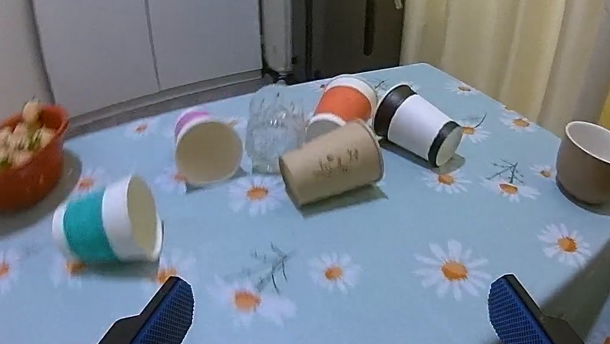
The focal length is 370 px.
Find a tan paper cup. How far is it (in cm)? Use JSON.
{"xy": [343, 161], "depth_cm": 34.9}
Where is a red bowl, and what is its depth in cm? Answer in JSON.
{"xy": [36, 177], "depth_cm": 32.3}
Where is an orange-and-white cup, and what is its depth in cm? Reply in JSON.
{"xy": [349, 98], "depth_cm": 43.8}
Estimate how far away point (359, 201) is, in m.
0.38
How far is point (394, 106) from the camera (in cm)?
42.7
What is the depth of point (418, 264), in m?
0.31
